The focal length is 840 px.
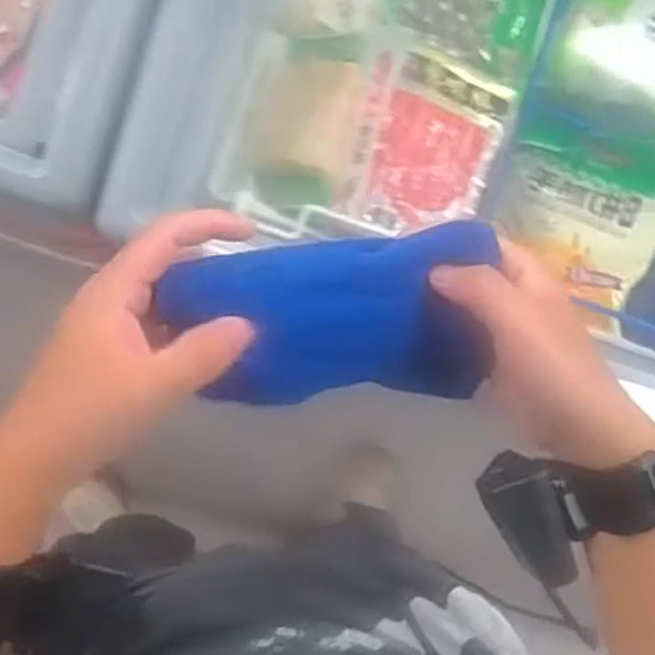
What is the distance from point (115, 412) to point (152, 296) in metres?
0.06

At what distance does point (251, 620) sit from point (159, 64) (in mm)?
504

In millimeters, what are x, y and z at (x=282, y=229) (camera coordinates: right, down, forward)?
(-42, -94, 819)

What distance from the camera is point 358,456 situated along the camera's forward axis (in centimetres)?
149.2

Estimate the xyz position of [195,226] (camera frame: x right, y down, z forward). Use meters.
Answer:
(-0.059, -0.045, 0.388)

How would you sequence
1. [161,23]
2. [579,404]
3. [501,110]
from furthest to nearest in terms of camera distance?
[501,110] → [161,23] → [579,404]

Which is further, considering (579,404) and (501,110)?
(501,110)

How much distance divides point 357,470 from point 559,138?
2.354 ft

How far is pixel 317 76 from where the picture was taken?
33.85 inches

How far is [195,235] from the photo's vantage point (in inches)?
15.31

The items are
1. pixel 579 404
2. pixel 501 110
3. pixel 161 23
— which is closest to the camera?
pixel 579 404

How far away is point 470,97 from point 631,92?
233mm

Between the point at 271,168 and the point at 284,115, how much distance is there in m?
0.06

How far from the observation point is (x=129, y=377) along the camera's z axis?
0.36 meters

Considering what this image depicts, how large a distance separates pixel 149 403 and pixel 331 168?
0.52 m

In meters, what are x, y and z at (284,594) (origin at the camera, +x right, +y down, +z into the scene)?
(-0.025, 0.158, 0.491)

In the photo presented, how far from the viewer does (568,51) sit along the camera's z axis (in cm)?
99.4

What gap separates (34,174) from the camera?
75.3 centimetres

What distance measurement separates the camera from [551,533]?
0.41 m

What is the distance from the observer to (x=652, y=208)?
997 mm

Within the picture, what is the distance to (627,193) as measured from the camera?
100.4 cm

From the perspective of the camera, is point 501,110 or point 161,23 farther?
point 501,110
